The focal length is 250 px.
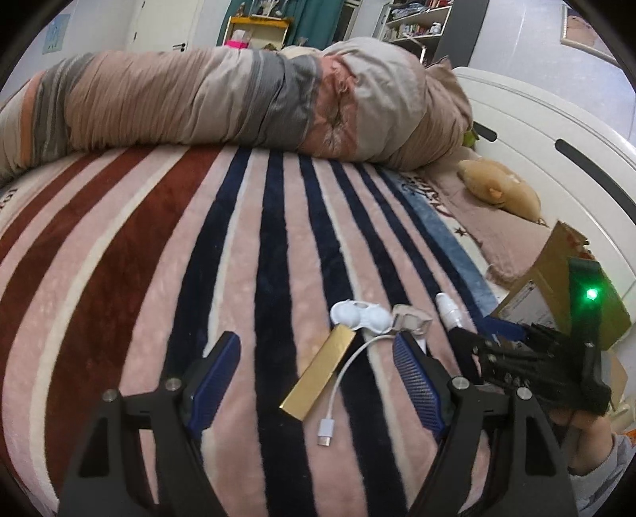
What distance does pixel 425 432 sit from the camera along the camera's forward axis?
0.155m

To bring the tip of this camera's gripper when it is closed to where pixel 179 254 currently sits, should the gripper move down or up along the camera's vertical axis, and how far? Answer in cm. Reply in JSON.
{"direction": "up", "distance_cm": 5.0}

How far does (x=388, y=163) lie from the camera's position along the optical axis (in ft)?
1.988

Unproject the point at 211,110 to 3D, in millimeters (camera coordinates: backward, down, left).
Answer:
(-366, -307, 205)

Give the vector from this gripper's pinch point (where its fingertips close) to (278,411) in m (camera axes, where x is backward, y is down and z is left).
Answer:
(-0.018, 0.065, 0.027)

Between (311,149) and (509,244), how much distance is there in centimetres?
47.3

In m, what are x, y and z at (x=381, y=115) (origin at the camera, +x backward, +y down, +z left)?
(-0.442, -0.333, -0.140)

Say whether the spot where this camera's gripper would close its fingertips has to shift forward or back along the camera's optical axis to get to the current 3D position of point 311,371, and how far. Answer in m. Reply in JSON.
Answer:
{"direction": "forward", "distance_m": 0.032}

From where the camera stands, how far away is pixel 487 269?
14.01 inches

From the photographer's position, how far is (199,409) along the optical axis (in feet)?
0.213

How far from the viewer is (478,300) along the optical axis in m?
0.306

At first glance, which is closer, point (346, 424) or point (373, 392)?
point (346, 424)

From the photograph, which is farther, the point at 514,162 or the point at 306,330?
the point at 514,162

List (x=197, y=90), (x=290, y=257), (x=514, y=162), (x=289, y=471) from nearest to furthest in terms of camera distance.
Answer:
(x=289, y=471) → (x=290, y=257) → (x=197, y=90) → (x=514, y=162)

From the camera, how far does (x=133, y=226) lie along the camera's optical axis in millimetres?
227

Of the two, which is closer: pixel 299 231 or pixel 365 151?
pixel 299 231

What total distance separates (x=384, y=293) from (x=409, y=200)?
323 millimetres

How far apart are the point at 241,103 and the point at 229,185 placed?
0.195 metres

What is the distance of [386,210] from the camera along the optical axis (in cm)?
42.4

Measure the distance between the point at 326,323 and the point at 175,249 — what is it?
6.73 inches

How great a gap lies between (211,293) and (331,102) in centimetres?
47.3

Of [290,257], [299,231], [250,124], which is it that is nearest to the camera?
[290,257]

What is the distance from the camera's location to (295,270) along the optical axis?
0.252 m

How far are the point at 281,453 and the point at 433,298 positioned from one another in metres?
0.245

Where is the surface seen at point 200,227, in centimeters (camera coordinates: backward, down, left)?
(-26.1, -4.9, 13.8)

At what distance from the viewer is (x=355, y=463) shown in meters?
0.130

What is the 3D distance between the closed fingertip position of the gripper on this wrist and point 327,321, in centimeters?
8.8
